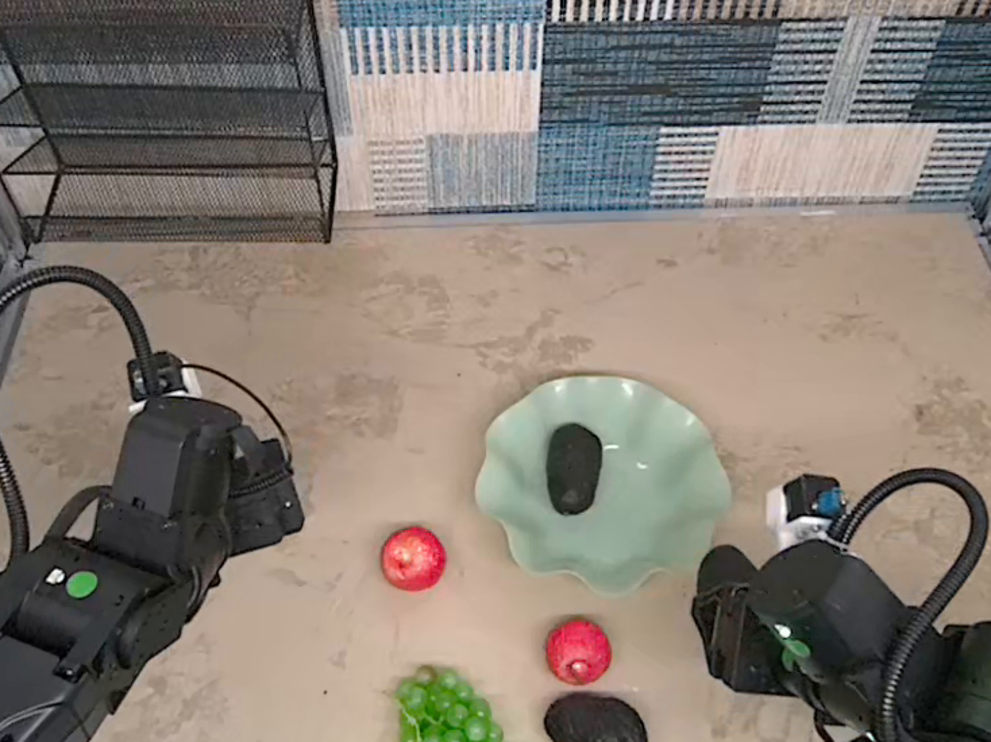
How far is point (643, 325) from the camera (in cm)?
113.7
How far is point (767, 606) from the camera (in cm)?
58.4
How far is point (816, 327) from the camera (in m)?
1.131
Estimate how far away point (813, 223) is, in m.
1.236
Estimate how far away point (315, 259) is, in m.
1.194
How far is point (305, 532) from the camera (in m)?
0.980
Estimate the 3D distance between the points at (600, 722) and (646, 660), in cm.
8.1
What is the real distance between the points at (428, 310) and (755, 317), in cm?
36.4
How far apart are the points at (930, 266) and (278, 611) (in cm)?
82.2
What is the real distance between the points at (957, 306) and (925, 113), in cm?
22.4
